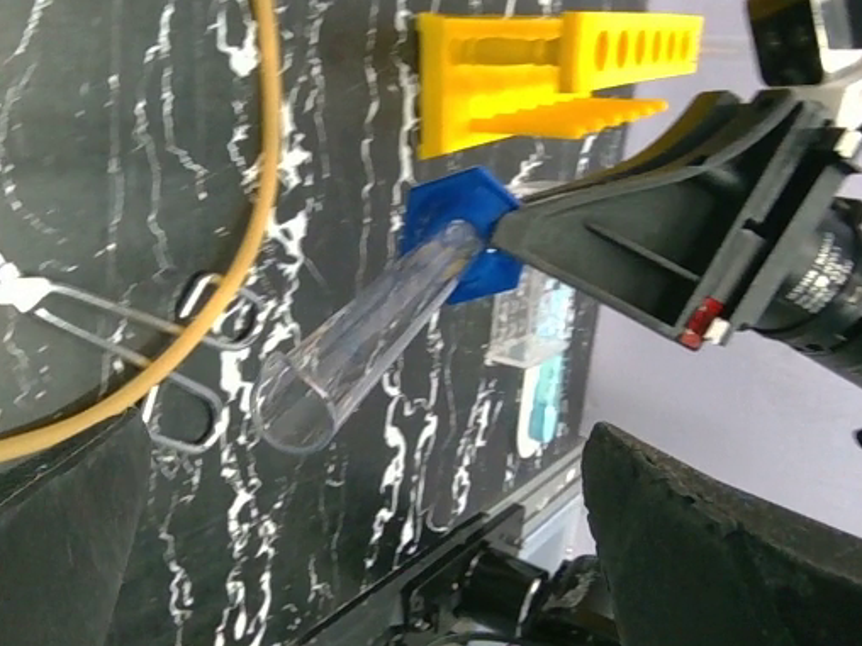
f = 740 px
Swinging the camera to the left, is the tan rubber tube lost from view earlier or later than the middle of the current shot?
Answer: Later.
If the tan rubber tube must end up exactly halfway across the photo, which way does it travel, left or right?
Answer: Right.
